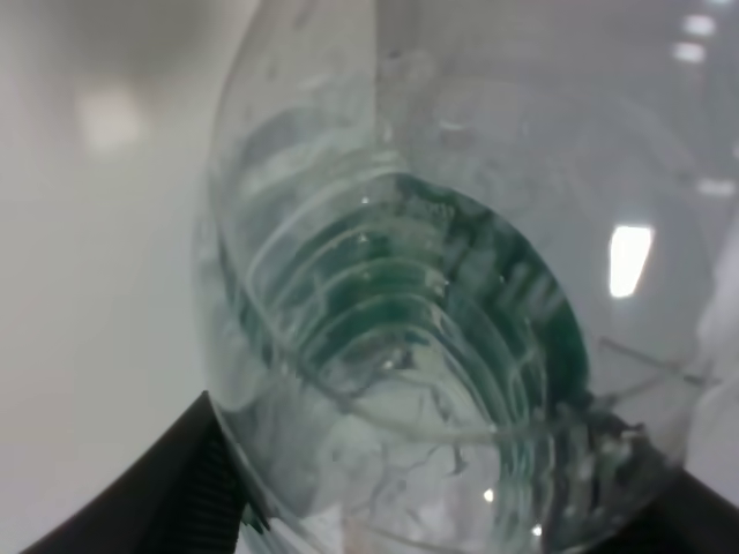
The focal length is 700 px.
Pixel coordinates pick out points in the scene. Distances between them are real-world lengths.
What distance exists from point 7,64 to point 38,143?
1.8cm

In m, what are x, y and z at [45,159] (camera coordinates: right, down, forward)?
(-0.073, -0.027, 0.160)

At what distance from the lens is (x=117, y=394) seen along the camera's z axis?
19.5 centimetres

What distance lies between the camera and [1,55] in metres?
0.15

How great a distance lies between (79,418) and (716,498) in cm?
15.5

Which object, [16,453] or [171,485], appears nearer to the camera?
[171,485]

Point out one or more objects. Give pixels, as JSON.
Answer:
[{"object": "drink", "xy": [416, 323]}]

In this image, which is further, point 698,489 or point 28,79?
point 28,79

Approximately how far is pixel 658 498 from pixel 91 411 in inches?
5.71

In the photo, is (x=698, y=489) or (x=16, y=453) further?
(x=16, y=453)

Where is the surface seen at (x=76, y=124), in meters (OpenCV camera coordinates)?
(-0.068, -0.036, 0.164)

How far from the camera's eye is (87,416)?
189mm

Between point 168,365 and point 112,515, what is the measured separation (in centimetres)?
11.6

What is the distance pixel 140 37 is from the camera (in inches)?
6.73

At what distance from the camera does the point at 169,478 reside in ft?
0.34

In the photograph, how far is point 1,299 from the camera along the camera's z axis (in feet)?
0.53

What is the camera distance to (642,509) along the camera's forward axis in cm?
10.8

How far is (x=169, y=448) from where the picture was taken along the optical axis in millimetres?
107
